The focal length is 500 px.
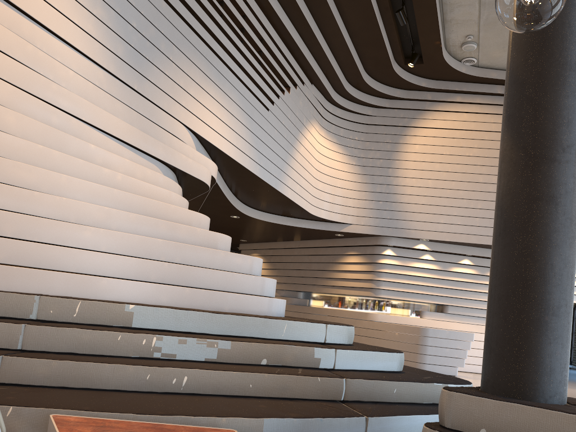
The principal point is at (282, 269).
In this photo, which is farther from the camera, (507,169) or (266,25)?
(266,25)

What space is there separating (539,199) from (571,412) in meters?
0.94

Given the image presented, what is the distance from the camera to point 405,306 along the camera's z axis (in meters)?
11.4

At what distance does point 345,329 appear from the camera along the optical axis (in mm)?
4286

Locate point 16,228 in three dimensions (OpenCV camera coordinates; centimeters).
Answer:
(-179, -28, 334)

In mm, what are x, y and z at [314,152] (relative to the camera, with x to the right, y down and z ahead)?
(621, -2287, 9651)

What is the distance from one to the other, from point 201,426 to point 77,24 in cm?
332

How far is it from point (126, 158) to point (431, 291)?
8.04 meters

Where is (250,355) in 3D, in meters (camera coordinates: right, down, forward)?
(-0.24, 0.63, 3.62)

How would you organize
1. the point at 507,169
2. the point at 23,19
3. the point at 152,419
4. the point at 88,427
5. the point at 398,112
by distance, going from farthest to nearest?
the point at 398,112 > the point at 23,19 > the point at 152,419 > the point at 507,169 > the point at 88,427

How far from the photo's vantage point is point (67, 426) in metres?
2.24

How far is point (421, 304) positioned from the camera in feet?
37.4

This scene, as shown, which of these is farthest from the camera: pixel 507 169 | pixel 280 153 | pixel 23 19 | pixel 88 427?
pixel 280 153

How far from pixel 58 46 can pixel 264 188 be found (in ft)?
14.9

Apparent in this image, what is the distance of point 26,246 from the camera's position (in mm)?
3356

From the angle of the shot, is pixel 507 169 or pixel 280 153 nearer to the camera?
pixel 507 169

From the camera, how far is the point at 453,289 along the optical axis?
35.9ft

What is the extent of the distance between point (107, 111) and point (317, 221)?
21.4ft

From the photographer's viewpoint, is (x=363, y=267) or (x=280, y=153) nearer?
(x=280, y=153)

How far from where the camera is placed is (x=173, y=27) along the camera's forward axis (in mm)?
5157

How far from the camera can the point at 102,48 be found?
4251mm

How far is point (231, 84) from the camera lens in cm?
642

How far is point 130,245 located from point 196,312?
75 centimetres
